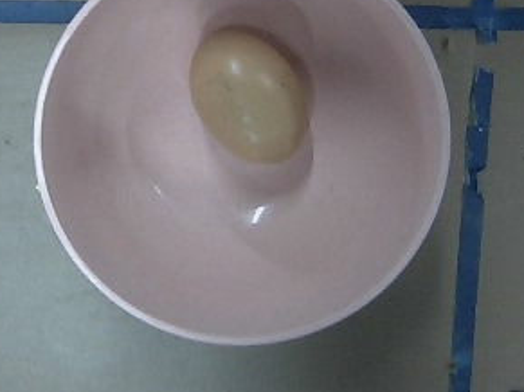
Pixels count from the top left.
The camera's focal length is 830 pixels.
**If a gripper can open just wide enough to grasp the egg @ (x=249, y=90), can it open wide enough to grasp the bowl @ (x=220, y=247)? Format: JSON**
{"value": "no"}

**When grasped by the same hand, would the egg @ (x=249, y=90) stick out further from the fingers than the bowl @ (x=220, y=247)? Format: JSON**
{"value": "no"}

